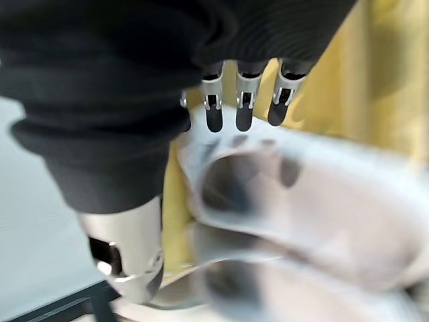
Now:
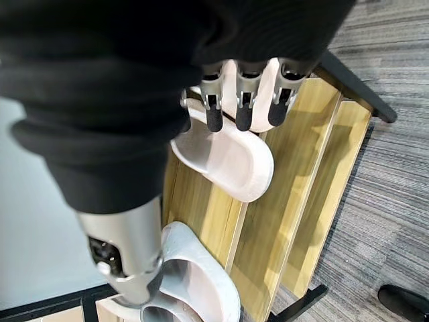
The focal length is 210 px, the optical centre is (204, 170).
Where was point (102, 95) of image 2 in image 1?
on the gripper
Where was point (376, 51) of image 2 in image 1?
out of view
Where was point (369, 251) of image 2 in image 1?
out of view
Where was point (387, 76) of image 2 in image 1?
out of view
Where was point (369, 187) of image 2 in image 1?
out of view
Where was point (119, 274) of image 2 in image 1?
on the gripper
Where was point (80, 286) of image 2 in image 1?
[63, 274]
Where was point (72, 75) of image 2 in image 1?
on the gripper
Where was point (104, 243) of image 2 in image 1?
on the gripper
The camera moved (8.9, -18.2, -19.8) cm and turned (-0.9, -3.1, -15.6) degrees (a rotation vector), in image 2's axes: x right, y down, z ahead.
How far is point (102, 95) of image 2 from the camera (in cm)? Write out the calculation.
Same point in image 1: it moves with the camera, so can't triangulate
Depth ≈ 4.0 cm
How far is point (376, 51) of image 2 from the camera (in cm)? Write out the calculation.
Same point in image 1: out of view, so can't triangulate
Depth ≈ 53.6 cm
